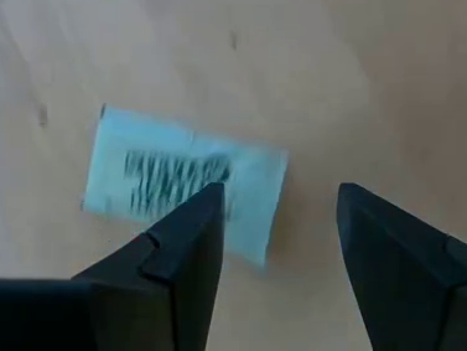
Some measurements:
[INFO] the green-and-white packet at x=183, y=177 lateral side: left
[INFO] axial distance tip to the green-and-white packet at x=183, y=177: 1.6 cm
